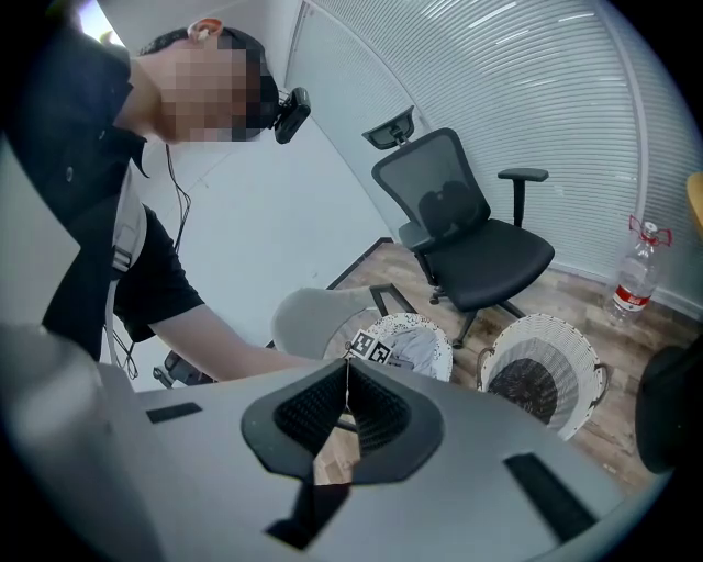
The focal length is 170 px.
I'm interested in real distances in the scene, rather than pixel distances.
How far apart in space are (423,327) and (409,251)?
146.8cm

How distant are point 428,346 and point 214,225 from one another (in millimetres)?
2274

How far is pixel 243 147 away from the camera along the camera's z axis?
1408 mm

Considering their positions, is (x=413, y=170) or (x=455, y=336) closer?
(x=413, y=170)

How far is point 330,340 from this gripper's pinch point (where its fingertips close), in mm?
687

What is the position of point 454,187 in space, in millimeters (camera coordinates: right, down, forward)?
(548, -495, 742)

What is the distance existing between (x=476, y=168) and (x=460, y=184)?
24.8 centimetres

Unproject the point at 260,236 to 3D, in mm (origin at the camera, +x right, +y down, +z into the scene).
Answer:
(-1075, -507, 1792)

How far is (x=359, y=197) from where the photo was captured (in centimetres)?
208.3

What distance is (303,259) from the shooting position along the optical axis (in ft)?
6.787

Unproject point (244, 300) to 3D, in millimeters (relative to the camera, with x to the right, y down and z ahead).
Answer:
(-1371, 266, 1902)

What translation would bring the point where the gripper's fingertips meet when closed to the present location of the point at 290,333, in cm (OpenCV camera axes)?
(-23.9, 16.3, 52.2)

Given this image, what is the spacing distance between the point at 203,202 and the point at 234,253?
0.707m

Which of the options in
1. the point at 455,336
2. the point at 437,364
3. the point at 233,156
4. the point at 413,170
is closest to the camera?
the point at 437,364

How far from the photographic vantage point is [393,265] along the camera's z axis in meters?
1.883

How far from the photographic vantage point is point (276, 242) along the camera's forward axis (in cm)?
187.8

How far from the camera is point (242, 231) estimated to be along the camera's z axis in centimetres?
169.1

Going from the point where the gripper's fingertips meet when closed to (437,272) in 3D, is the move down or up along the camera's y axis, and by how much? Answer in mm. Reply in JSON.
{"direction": "up", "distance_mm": 85}

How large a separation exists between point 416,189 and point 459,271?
1.610 feet

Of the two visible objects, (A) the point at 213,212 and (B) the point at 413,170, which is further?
(A) the point at 213,212

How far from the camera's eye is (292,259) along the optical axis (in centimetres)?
201.3

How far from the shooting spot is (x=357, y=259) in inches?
92.97

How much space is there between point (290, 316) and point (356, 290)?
0.298m

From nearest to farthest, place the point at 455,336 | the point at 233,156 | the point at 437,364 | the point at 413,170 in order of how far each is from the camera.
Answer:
the point at 437,364 < the point at 413,170 < the point at 455,336 < the point at 233,156

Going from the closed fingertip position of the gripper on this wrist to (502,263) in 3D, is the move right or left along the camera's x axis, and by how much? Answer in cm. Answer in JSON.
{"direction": "right", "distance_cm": 62.2}

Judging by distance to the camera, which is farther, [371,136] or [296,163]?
[296,163]

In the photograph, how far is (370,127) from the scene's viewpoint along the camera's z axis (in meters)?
1.079
